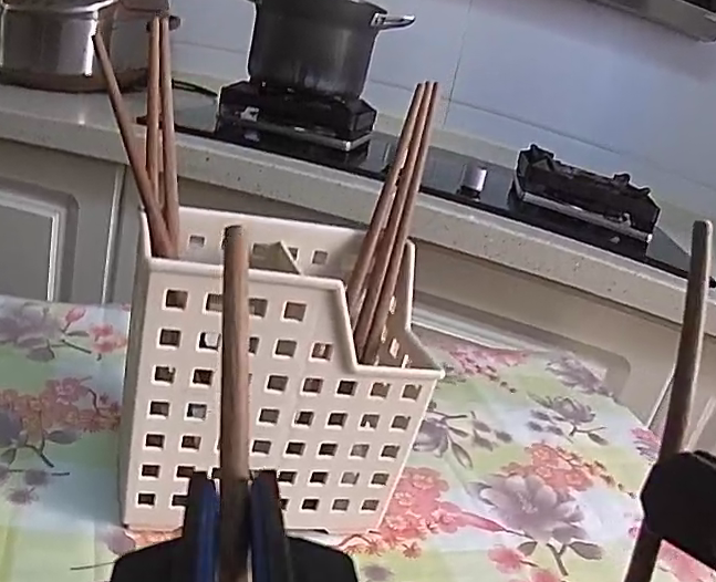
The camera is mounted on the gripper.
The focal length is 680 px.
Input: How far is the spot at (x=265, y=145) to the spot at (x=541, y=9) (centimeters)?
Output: Around 68.4 cm
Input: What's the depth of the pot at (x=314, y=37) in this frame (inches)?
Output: Around 37.4 in
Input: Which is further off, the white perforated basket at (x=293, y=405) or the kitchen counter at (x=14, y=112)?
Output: The kitchen counter
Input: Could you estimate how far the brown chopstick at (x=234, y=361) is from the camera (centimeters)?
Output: Around 13.4 cm
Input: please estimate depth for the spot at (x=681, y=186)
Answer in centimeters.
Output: Around 125.6 cm
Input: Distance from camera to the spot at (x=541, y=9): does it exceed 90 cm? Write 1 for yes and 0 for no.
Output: 1
